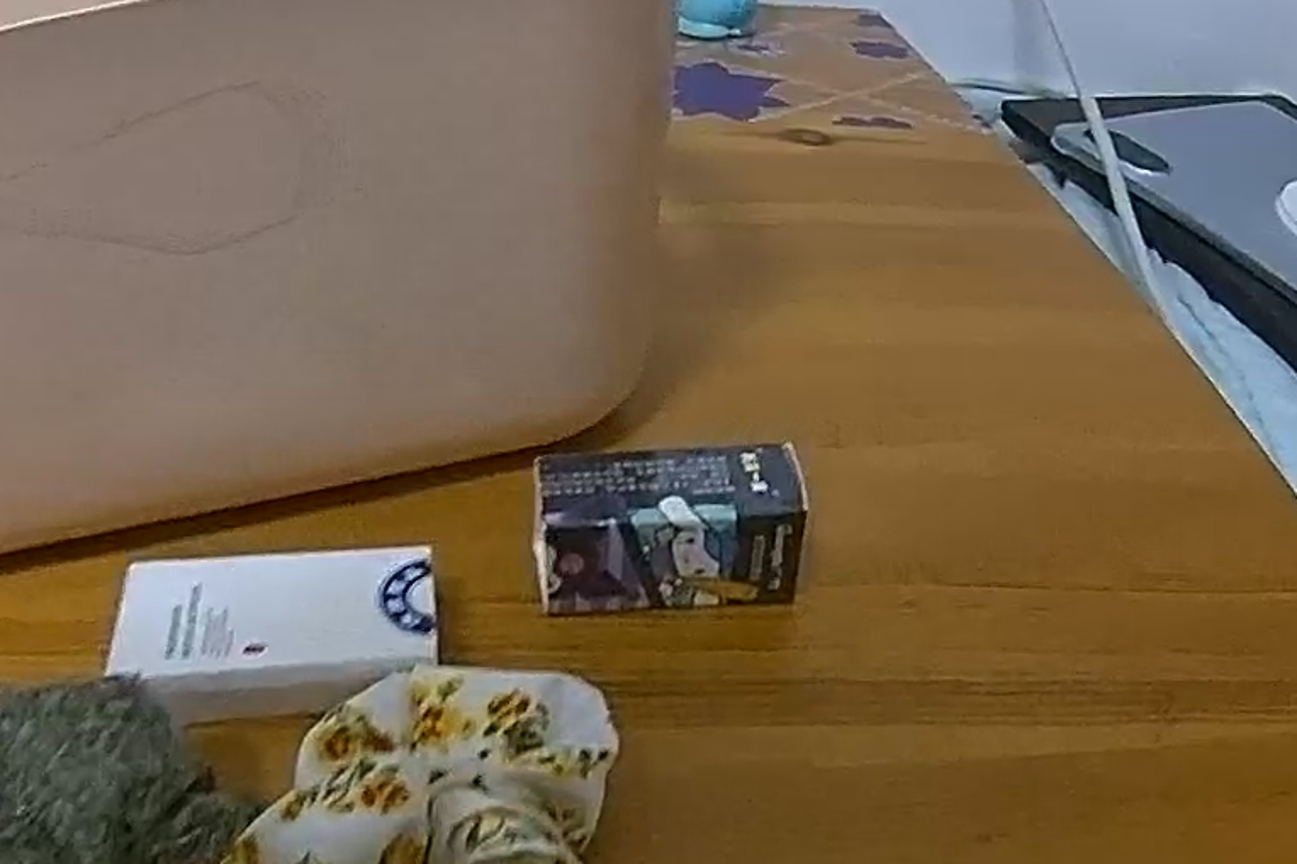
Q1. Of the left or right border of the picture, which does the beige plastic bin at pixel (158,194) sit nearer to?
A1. Left

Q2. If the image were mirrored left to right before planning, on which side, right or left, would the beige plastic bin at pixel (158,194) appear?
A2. Right

